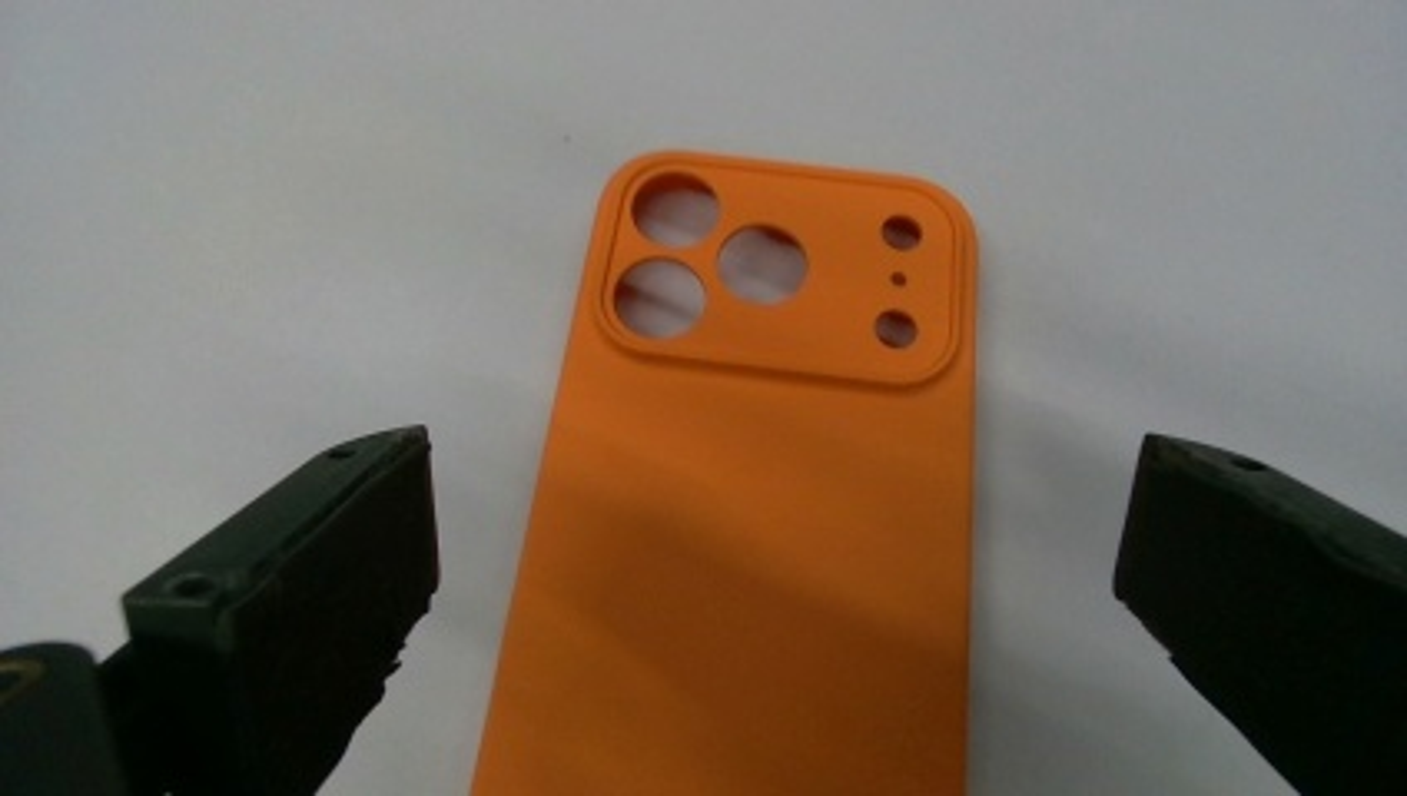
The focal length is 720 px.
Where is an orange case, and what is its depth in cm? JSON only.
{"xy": [781, 499], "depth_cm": 12.5}
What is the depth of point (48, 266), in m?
0.156
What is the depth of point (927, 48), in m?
0.167
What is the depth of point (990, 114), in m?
0.160
